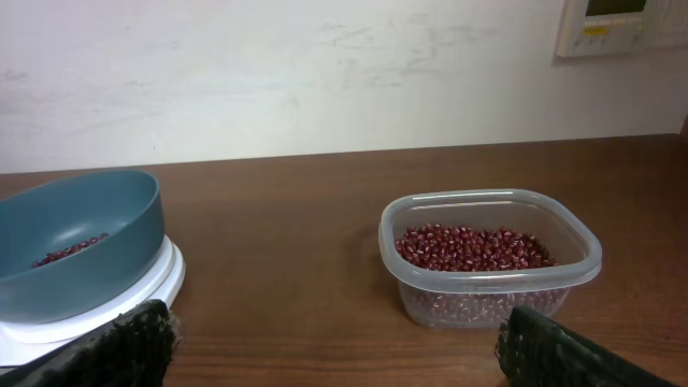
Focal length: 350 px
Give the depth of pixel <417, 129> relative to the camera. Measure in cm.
60.9 cm

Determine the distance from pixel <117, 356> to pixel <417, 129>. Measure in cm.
58.3 cm

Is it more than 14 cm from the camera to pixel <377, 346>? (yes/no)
yes

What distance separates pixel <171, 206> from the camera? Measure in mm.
500 mm

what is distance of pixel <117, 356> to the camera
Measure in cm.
7.3 cm

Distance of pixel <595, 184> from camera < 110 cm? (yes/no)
yes

